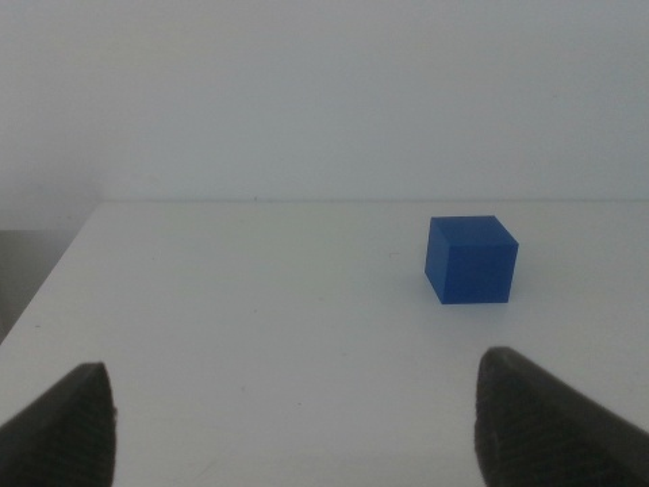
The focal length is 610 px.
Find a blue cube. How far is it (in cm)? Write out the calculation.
Location: (472, 252)
Opposite edges: (426, 261), (515, 258)
Size in pixels = sqrt((515 - 426)^2 + (261 - 258)^2) = 89 px
Real size: about 6.9 cm
Distance = focal length * real size / size in pixels = 610 * 6.9 / 89 = 47.3 cm
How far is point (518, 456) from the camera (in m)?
0.102
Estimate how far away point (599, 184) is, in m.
0.635
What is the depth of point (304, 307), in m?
0.467
